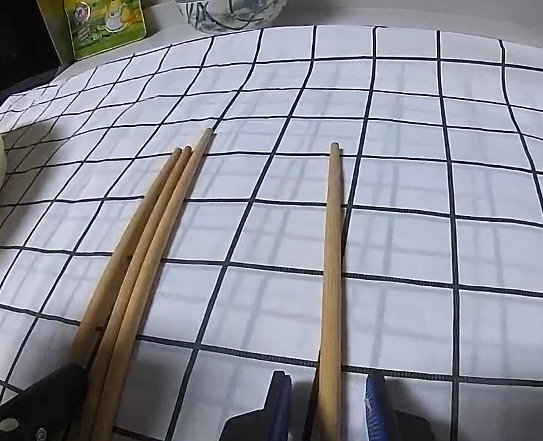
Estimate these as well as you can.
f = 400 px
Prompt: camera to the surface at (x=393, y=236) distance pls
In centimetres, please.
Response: Maybe 16.3cm.

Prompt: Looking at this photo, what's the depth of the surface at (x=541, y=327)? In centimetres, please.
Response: 11.9cm or so.

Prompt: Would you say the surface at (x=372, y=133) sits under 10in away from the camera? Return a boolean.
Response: true

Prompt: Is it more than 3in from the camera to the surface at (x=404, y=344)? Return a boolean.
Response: true

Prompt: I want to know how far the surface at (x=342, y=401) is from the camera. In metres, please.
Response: Depth: 0.118m.

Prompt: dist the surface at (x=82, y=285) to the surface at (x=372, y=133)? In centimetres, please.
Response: About 17.5cm, straight-line.

